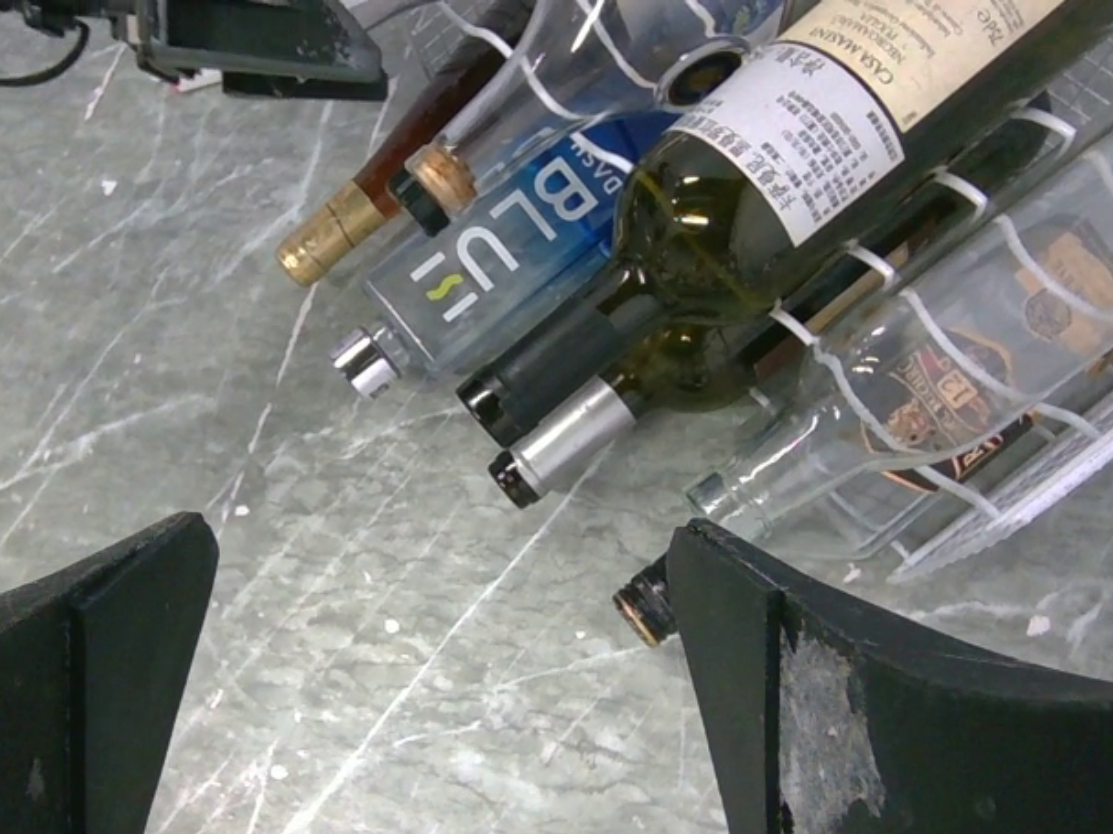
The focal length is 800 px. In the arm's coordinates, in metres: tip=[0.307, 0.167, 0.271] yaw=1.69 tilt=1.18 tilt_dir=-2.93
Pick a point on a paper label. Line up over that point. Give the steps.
Paper label: pixel (793, 119)
Spot straight below the gripper: (580, 625)
Gap right in the picture ≈ 0.092 m
Gap up in the picture ≈ 0.142 m
Picture right, in the arm's axes = (cos(yaw), sin(yaw)) = (cos(1.69), sin(1.69)) = (-0.119, 0.993)
Picture up, in the arm's axes = (-sin(yaw), cos(yaw)) = (-0.993, -0.119)
Move = gap right * picture right + gap up * picture up = 0.092 * (-0.119, 0.993) + 0.142 * (-0.993, -0.119) = (-0.152, 0.074) m
Goal = tip + move = (0.307, 0.167) + (-0.152, 0.074) = (0.155, 0.241) m
Distance to move = sqrt((-0.152)^2 + 0.074^2) = 0.169 m
Lined up to begin with (within 0.02 m)? 0.169 >= 0.02, so no
